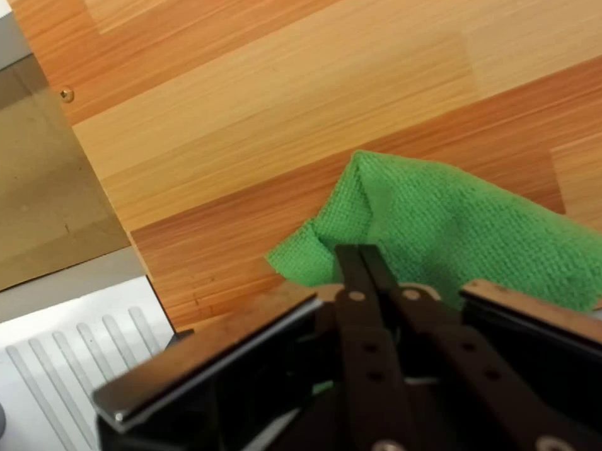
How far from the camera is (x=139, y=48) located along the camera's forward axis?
20.5 cm

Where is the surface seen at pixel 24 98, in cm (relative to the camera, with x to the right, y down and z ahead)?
(-18.6, -8.5, 30.4)

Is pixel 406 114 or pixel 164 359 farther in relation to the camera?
pixel 406 114

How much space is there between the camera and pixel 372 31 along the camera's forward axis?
19.1 cm

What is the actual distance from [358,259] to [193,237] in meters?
0.102

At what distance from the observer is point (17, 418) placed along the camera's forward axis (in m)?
0.281

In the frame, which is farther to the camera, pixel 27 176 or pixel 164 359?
pixel 27 176

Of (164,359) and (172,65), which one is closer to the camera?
(164,359)

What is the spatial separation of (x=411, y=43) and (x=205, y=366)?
155mm

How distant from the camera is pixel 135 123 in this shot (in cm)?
21.6

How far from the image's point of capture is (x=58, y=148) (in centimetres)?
31.7

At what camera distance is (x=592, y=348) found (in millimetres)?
104

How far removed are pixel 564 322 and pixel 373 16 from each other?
0.447 feet

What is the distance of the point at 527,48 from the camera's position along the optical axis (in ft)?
0.609

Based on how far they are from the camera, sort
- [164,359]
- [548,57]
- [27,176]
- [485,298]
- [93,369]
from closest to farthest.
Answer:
[164,359] < [485,298] < [548,57] < [93,369] < [27,176]

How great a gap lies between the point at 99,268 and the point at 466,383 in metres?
0.274

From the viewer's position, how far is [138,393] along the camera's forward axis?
3.46 inches

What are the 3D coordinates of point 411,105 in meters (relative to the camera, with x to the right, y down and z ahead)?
(0.047, -0.051, 0.198)

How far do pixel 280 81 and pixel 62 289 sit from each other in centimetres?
19.1

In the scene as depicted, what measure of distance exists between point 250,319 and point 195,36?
14.0cm

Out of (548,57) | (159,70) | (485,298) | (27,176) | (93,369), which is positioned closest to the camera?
(485,298)

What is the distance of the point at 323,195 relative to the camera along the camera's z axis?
0.703 feet

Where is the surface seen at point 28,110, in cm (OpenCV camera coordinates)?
(-18.5, -7.8, 30.7)
